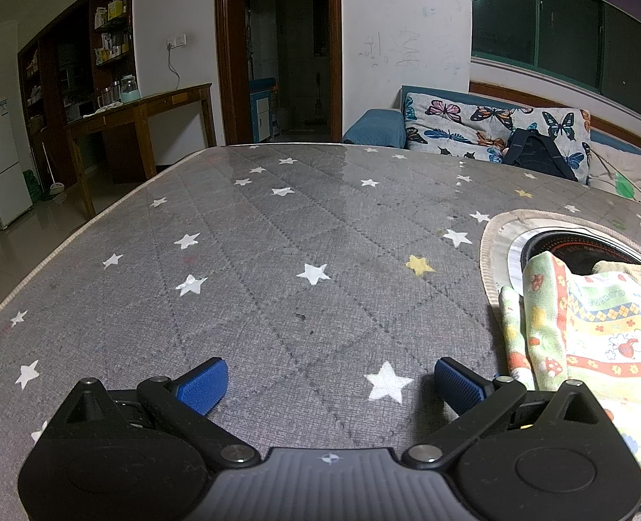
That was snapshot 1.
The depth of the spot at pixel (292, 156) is 46.9 cm.
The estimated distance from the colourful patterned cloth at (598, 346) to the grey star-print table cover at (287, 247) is 24.3 cm.
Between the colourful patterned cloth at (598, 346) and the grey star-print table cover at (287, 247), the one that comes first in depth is the colourful patterned cloth.
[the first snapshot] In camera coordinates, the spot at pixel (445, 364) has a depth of 13.0 cm.
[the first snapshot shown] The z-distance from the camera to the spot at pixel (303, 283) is 21.3 cm.
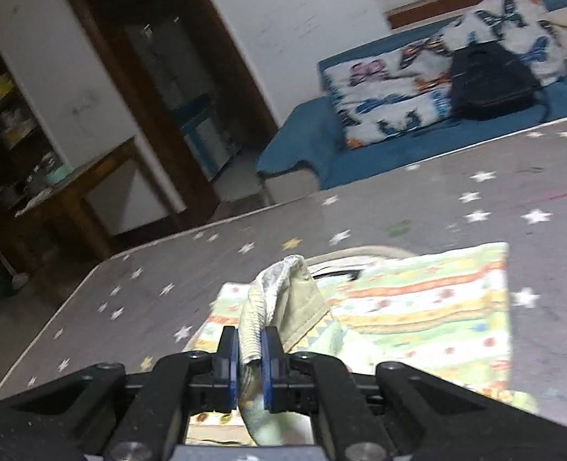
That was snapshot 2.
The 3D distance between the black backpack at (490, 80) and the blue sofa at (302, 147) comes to 80.4 cm.
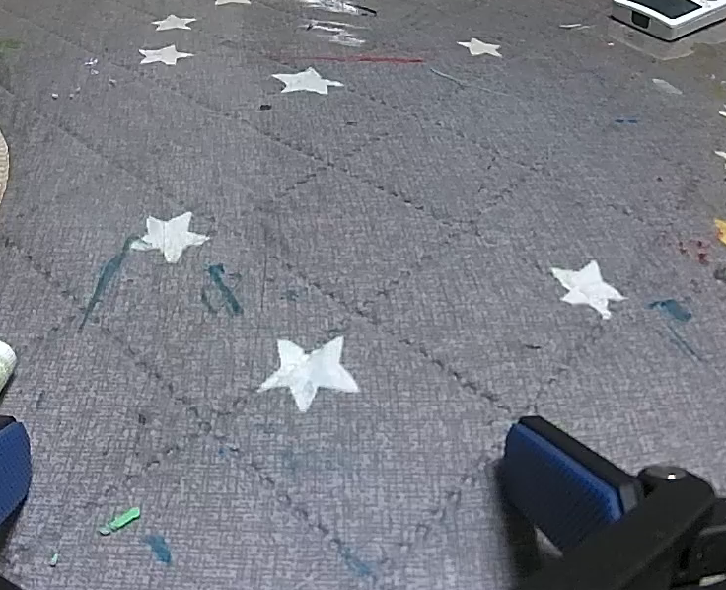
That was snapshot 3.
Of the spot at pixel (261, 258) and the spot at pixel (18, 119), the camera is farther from the spot at pixel (18, 119).
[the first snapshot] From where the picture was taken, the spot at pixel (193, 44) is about 182.2 cm away.
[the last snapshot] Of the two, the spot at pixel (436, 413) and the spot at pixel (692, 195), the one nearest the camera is the spot at pixel (436, 413).
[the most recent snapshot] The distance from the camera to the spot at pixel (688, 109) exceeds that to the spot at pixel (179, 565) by 18.4 cm.
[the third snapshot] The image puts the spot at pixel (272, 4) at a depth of 38.4 cm.
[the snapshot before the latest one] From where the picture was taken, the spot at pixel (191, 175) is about 273.0 cm away.
